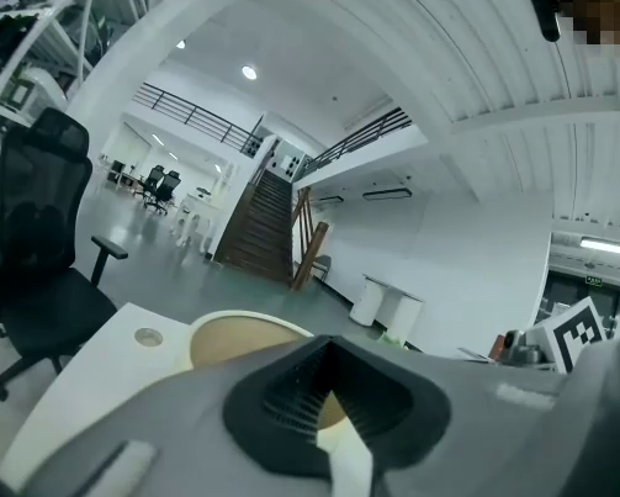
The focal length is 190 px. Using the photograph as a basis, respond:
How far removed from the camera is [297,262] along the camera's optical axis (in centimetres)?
367.9

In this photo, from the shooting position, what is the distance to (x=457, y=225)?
7.028 feet

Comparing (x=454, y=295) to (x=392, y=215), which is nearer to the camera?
(x=454, y=295)

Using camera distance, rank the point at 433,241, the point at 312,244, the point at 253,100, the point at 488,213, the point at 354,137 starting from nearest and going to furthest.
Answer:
1. the point at 488,213
2. the point at 433,241
3. the point at 312,244
4. the point at 354,137
5. the point at 253,100

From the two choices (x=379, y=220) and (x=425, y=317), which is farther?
(x=379, y=220)

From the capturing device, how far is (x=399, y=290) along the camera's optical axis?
222.9 cm

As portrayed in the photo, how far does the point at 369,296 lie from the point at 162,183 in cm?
489.0

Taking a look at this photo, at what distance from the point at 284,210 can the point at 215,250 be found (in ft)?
7.475

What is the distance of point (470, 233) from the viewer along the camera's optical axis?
196.4 centimetres

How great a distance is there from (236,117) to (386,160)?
5.025m

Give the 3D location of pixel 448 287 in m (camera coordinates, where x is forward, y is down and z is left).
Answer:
(2.022, 0.528, -1.783)

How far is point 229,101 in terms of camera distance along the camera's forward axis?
4.529 meters

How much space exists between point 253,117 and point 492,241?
6.695 m

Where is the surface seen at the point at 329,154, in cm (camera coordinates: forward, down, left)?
(433.5, -235.6, -46.5)

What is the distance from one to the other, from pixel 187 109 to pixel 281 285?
543.3 cm

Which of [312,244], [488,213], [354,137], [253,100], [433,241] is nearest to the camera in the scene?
[488,213]

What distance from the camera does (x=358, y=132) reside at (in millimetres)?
3390

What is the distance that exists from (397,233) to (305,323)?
2184mm

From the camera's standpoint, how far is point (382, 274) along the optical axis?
9.842 ft

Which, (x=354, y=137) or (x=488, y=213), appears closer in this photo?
(x=488, y=213)

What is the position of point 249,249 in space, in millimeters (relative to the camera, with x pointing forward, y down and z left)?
(3075, 23, 1014)

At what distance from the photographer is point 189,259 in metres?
2.216

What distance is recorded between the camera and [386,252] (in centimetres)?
309.6
